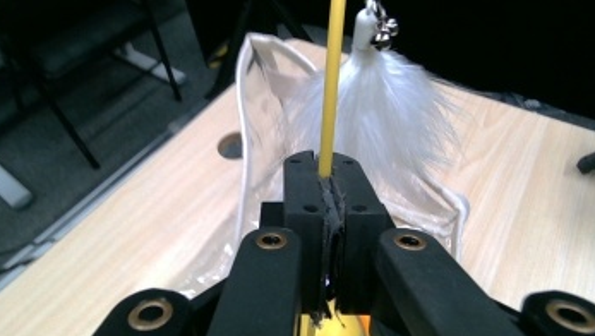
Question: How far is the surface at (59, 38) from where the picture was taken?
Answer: About 108.3 centimetres

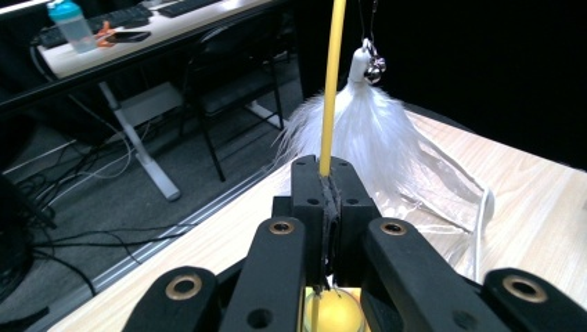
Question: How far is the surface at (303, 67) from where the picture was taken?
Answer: About 168.6 centimetres

